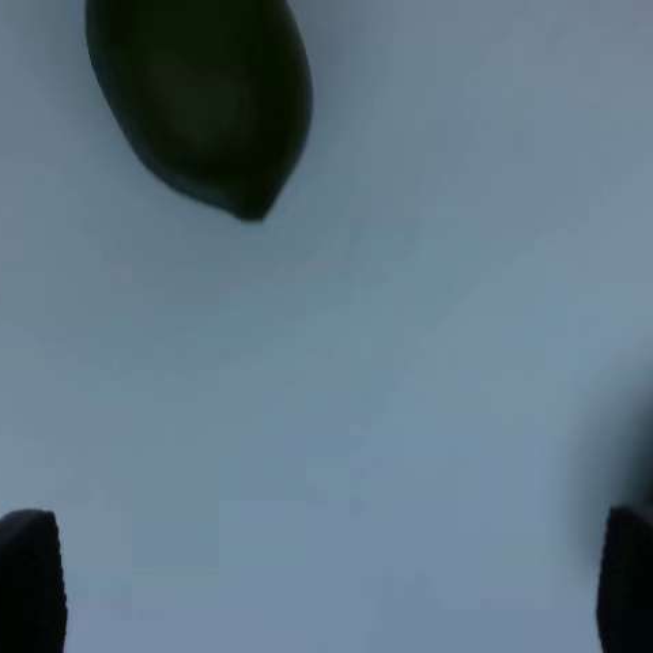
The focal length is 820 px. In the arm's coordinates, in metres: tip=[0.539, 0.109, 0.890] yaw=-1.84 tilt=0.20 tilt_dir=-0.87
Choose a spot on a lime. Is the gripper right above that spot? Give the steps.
Lime: pixel (197, 101)
Going straight down, the gripper lands at: (267, 303)
Error right in the picture ≈ -0.020 m
Error up in the picture ≈ 0.066 m
Picture right, in the arm's axes = (cos(yaw), sin(yaw)) = (cos(-1.84), sin(-1.84)) = (-0.266, -0.964)
Picture up, in the arm's axes = (-sin(yaw), cos(yaw)) = (0.964, -0.266)
Move = error right * picture right + error up * picture up = -0.020 * (-0.266, -0.964) + 0.066 * (0.964, -0.266) = (0.069, 0.002) m
Goal = tip + move = (0.539, 0.109) + (0.069, 0.002) = (0.608, 0.111) m
Distance to move = sqrt(0.069^2 + 0.002^2) = 0.069 m
Lined up (within 0.02 m)? 0.069 >= 0.02, so no
